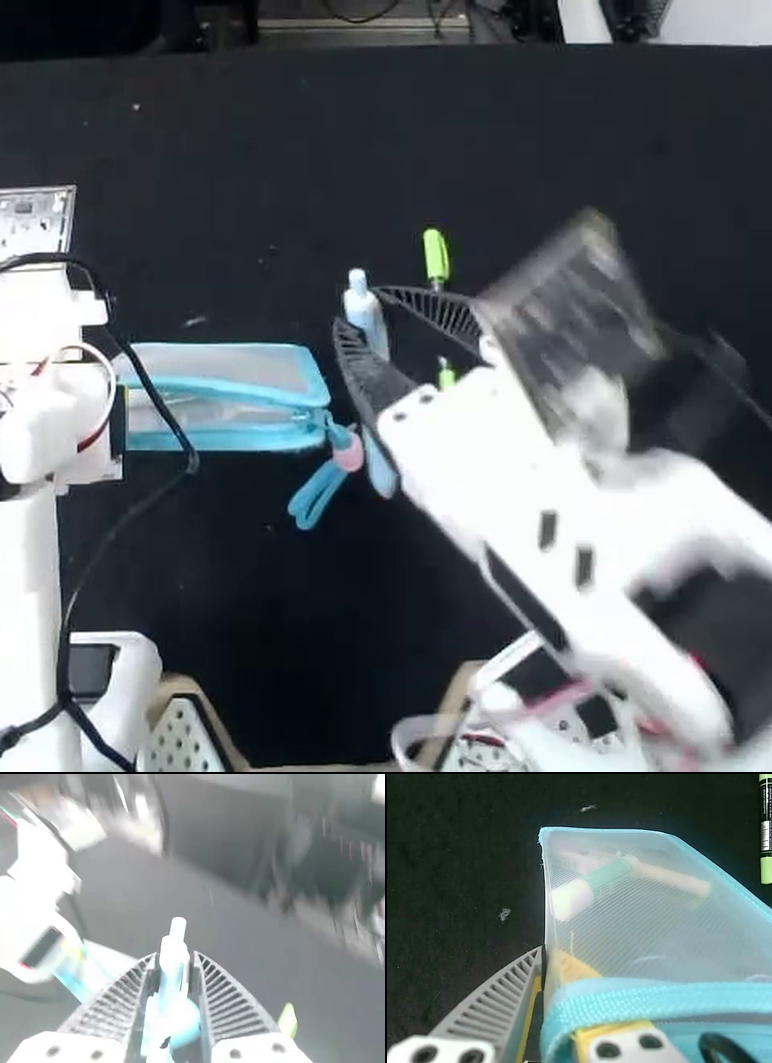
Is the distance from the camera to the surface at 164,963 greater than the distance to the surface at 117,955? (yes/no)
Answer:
No.
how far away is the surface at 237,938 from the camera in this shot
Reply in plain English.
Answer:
About 19 inches.
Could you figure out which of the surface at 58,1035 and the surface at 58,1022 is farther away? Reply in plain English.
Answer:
The surface at 58,1022, it's more distant.
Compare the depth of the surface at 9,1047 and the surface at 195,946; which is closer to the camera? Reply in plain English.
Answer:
Pretty sure it's the surface at 9,1047.
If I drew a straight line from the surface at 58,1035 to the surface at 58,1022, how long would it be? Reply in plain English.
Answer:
That's roughly 14 inches.
